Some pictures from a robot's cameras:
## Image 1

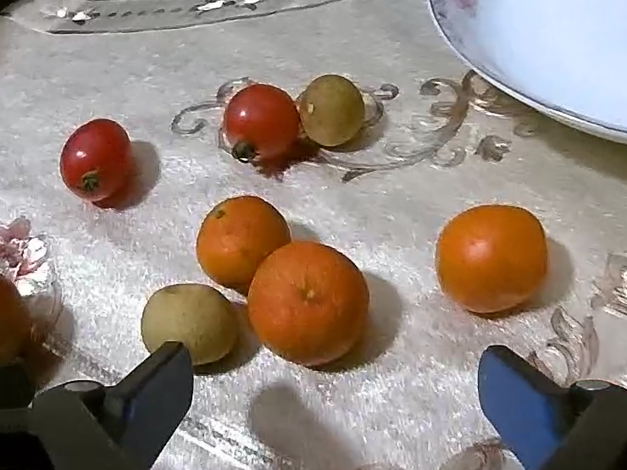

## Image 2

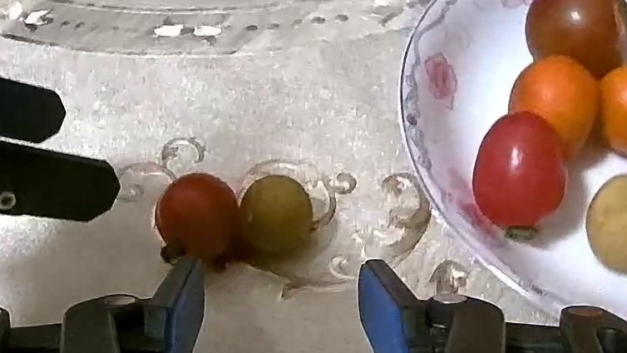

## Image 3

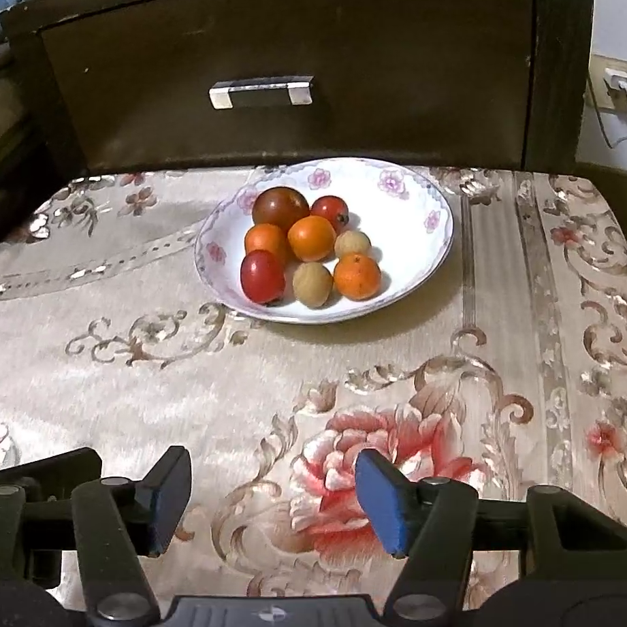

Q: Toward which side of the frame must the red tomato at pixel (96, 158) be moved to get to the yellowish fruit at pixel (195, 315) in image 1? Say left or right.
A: right
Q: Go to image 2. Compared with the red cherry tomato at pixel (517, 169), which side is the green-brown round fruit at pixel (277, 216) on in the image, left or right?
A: left
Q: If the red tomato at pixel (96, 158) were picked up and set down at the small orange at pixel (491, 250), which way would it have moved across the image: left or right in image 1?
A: right
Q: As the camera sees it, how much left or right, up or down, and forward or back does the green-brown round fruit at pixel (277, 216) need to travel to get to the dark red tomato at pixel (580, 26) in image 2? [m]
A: right 0.103 m; up 0.063 m; back 0.004 m
